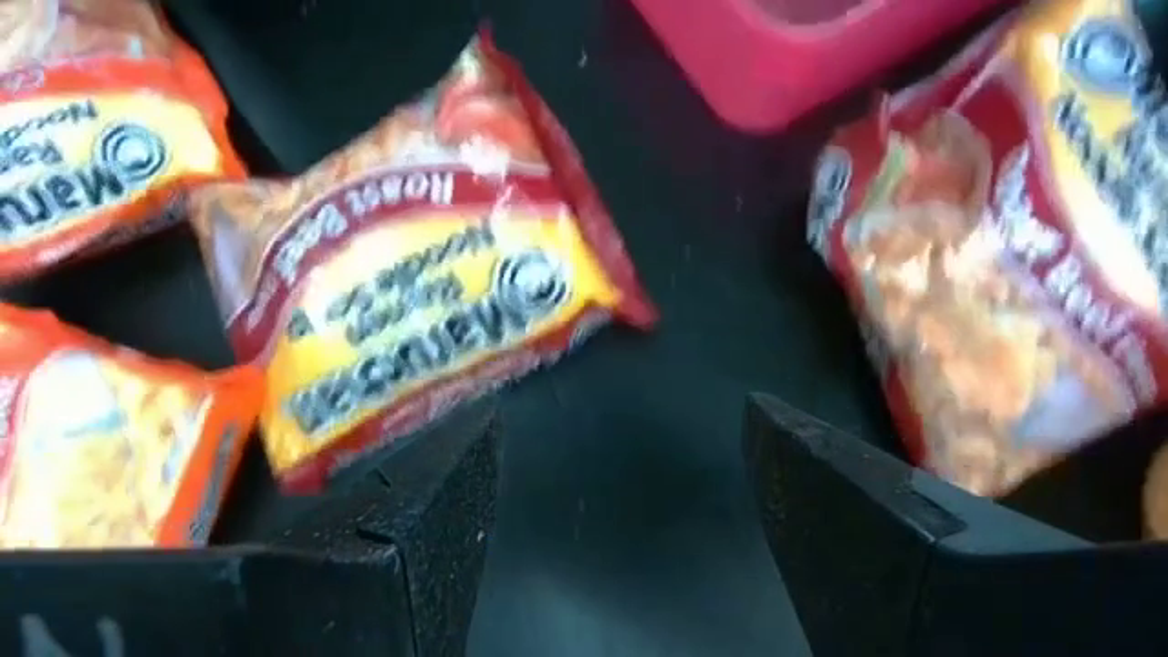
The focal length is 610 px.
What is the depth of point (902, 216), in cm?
17.2
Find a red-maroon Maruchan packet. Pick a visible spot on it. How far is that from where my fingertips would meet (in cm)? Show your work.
Where the fingertips would meet: at (644, 429), depth ~ 10.9 cm
Red-maroon Maruchan packet: at (988, 227), depth ~ 16.3 cm
Ahead = object depth - fingertip depth = 16.3 - 10.9 = 5.4 cm
Right of the fingertips ~ 10.0 cm
Down from the fingertips ~ -4.6 cm
Straight-line distance = sqrt(ahead**2 + right**2 + down**2) = sqrt(5.4**2 + 10.0**2 + (-4.6)**2) = 12.3 cm
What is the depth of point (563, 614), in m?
0.190
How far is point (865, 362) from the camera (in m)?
0.202
